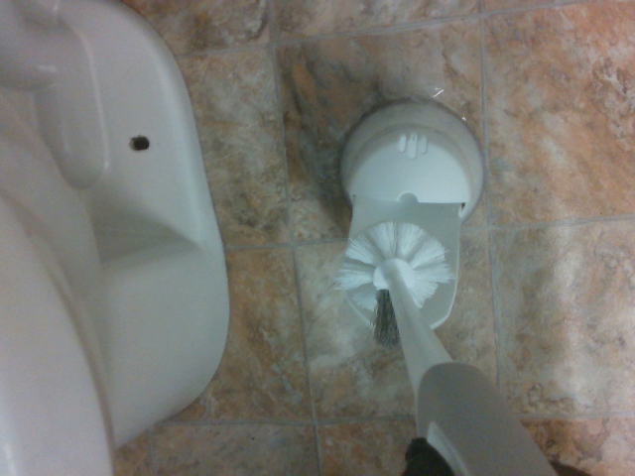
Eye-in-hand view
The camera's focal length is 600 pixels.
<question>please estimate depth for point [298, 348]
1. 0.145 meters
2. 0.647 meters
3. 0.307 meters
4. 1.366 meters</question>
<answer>2</answer>
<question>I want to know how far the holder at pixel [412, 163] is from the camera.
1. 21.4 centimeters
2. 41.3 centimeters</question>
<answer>2</answer>
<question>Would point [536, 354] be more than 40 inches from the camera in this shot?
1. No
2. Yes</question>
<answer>1</answer>
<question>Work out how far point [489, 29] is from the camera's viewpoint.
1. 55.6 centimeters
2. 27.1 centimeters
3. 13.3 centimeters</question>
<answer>1</answer>
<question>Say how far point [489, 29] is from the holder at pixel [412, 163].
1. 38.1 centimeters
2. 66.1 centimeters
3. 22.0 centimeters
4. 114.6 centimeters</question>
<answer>3</answer>
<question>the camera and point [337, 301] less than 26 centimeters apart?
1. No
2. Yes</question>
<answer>1</answer>
